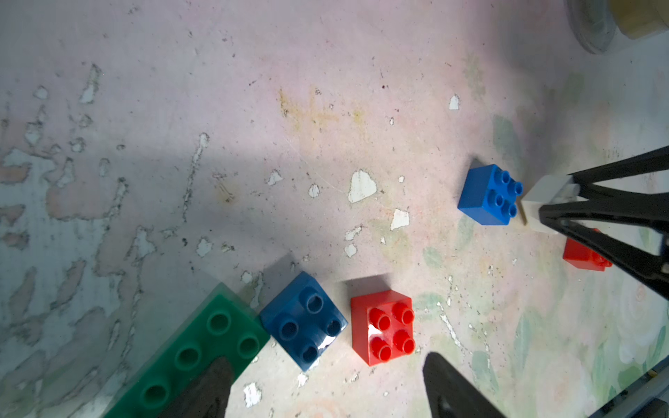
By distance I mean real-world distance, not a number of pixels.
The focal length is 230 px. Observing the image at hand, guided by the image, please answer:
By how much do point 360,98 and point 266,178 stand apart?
7.4cm

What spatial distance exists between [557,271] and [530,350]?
0.255 feet

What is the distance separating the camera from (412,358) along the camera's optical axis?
16.3cm

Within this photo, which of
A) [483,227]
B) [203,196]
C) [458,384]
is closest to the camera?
[458,384]

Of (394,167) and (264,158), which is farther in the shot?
(394,167)

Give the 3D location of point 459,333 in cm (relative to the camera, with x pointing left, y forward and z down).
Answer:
(-10.2, 18.0, 7.9)

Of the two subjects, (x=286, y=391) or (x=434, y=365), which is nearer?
(x=434, y=365)

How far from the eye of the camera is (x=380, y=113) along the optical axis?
0.148 meters

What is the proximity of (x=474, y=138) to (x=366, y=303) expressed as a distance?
0.146 m

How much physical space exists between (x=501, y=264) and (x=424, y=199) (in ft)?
0.321

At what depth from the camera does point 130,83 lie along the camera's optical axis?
0.101 metres

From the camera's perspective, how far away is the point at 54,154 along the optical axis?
93 millimetres

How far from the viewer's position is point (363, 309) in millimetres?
131

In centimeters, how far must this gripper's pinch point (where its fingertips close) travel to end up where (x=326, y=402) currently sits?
6.6

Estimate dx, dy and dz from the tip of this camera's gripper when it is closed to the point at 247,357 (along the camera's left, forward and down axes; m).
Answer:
(0.034, 0.005, 0.003)

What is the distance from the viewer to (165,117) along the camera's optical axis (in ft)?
0.348

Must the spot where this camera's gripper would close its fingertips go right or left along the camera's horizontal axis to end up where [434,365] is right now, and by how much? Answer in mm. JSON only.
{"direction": "right", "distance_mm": 38}

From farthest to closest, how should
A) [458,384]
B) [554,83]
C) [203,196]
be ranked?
1. [554,83]
2. [203,196]
3. [458,384]

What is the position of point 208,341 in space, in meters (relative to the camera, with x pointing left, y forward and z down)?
(0.048, 0.095, 0.045)

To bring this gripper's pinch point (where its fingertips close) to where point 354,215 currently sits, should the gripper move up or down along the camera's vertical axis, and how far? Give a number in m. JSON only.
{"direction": "up", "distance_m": 0.055}

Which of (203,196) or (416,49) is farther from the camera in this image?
(416,49)

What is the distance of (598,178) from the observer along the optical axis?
177 mm

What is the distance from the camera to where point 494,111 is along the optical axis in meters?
0.188

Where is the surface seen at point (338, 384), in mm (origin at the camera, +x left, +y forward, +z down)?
(-7, 142, 91)

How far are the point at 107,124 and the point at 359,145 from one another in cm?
12.0

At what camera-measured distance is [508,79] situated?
19.3 cm

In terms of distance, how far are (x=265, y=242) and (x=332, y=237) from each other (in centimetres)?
3.8
